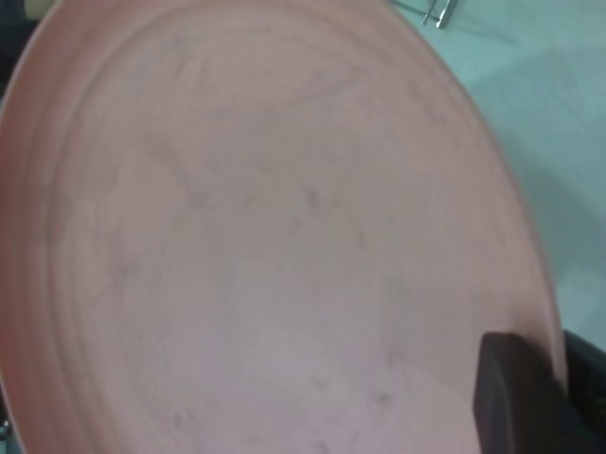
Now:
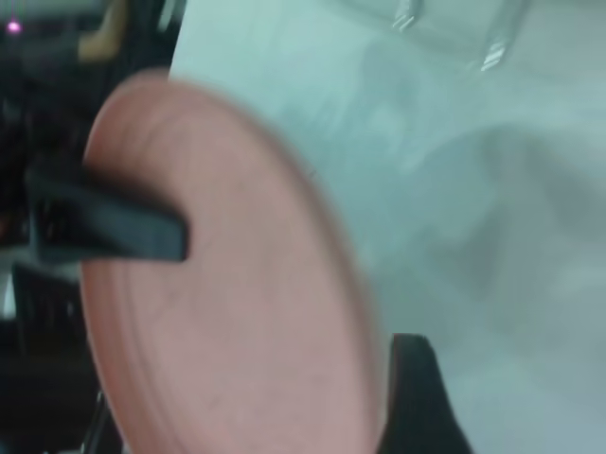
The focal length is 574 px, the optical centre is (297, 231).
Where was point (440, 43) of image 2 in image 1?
out of view
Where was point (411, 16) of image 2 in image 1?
out of view
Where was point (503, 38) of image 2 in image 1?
out of view
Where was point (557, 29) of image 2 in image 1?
out of view
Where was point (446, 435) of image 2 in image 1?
on the gripper
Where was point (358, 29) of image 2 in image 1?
out of view
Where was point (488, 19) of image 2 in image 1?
out of view
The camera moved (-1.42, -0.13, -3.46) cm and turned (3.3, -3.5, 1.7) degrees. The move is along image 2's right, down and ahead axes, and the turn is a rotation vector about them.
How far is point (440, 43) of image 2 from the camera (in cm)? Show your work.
Match in image 1: out of view, so can't triangulate
Depth by eye ~ 35.0 cm
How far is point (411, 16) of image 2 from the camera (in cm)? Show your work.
Match in image 1: out of view, so can't triangulate
Depth by eye ~ 37.2 cm
